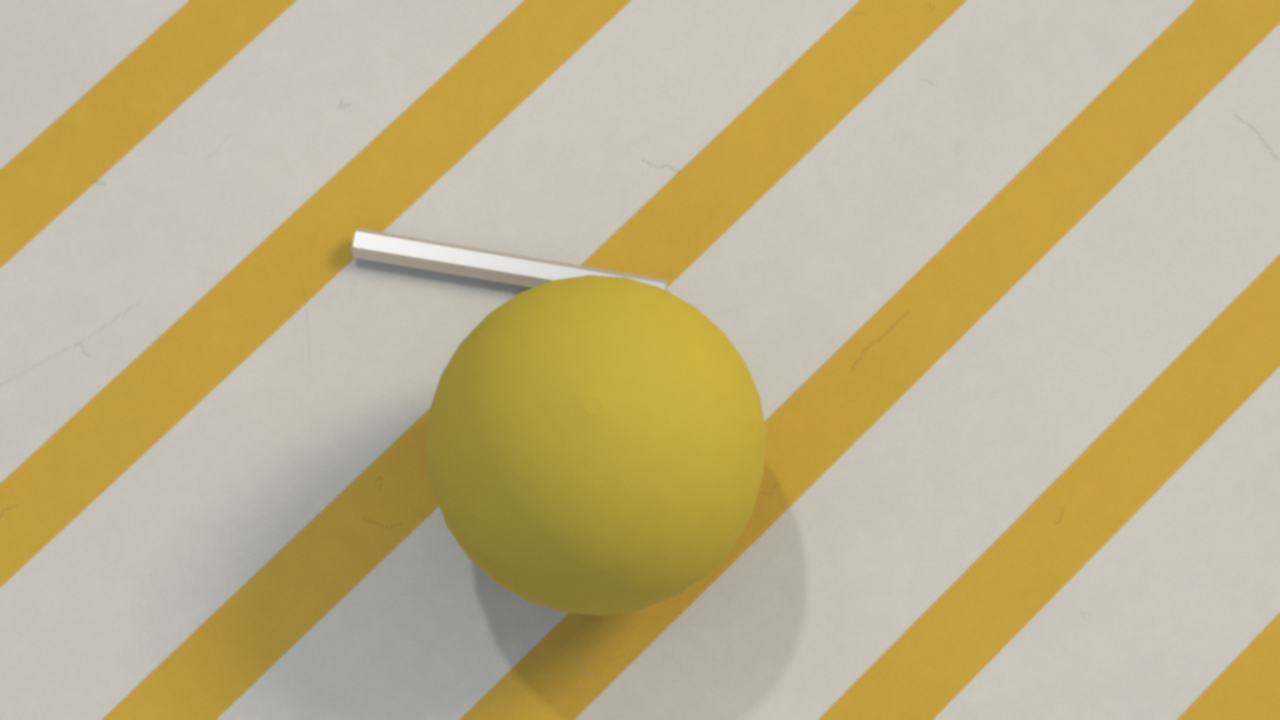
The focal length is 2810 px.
(1) How far is the ball at pixel (596, 445) from me, looking through this camera? A rough figure will do. Use a full sentence.
Solution: The ball at pixel (596, 445) lies at roughly 36 centimeters from the camera.
(2) Distance from the ball at pixel (596, 445) to the spot at (231, 45)? A rough figure will do. Use a full sentence.
Solution: The estimated distance from the ball at pixel (596, 445) to the spot at (231, 45) is 10 centimeters.
(3) how far away is the spot at (1004, 697) from the camera in this shot
A rough figure will do. Use a full sentence.
Solution: Judging by eye, the spot at (1004, 697) is 40 centimeters from the camera.
(4) More than 20 centimeters between the camera and the spot at (653, 341)? Reply YES or NO.
Solution: YES
(5) Please tell me the depth of the spot at (724, 386) as seen from the camera. A rough figure will do. Use a full sentence.
Solution: From the lens, the spot at (724, 386) is about 37 centimeters away.
(6) In this image, which is closer: the spot at (377, 47) or the spot at (674, 367)? Use a full sentence.
Solution: When the spot at (377, 47) and the spot at (674, 367) are compared by distance to the camera, the closer is the spot at (674, 367).
(7) The spot at (469, 404) closer than 20 centimeters to the lens? Reply YES or NO.
Solution: NO
(8) Work out how far the spot at (231, 45) is from the camera's viewpoint. A rough figure will do. Use a full sentence.
Solution: The spot at (231, 45) sits 42 centimeters from the camera.
